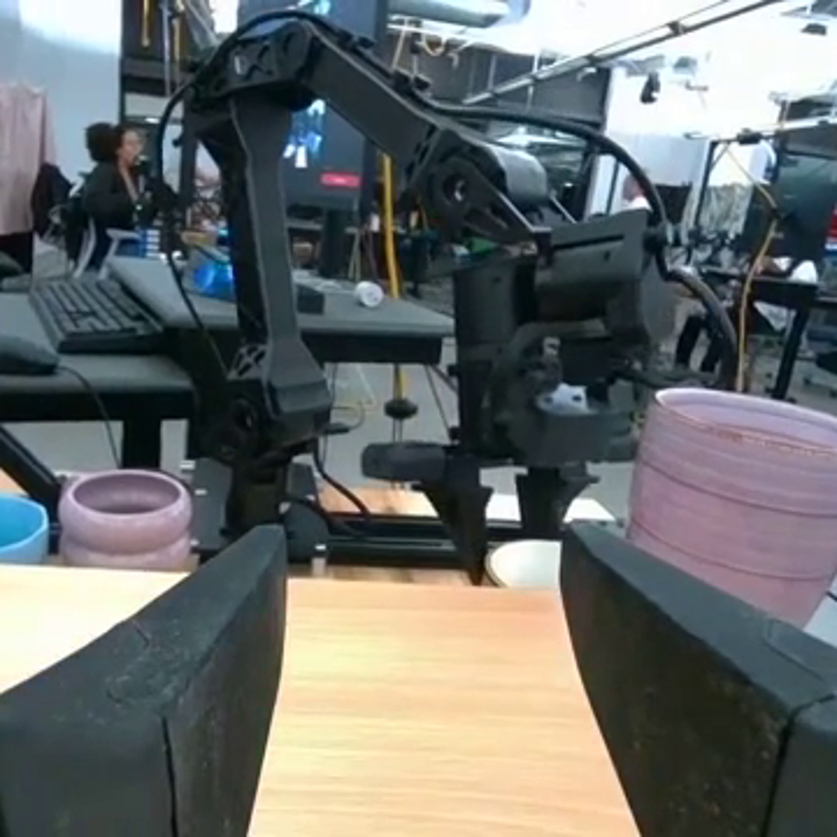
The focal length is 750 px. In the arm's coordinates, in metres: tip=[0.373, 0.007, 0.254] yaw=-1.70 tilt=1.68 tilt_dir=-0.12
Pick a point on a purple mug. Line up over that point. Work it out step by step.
Purple mug: pixel (749, 503)
Spot straight below the gripper: below the image
Offset right in the image ≈ 0.137 m
Offset up in the image ≈ 0.156 m
Image right, in the arm's axes = (cos(yaw), sin(yaw)) = (cos(-1.70), sin(-1.70)) = (-0.129, -0.992)
Image up, in the arm's axes = (-sin(yaw), cos(yaw)) = (0.992, -0.129)
Move = offset right · image right + offset up · image up = 0.137 · (-0.129, -0.992) + 0.156 · (0.992, -0.129) = (0.137, -0.156) m
Goal = tip + move = (0.373, 0.007) + (0.137, -0.156) = (0.510, -0.149) m
Length of the move = √(0.137² + (-0.156)²) = 0.208 m
Lined up before the move (within 0.02 m)? 0.208 ≥ 0.02, so no
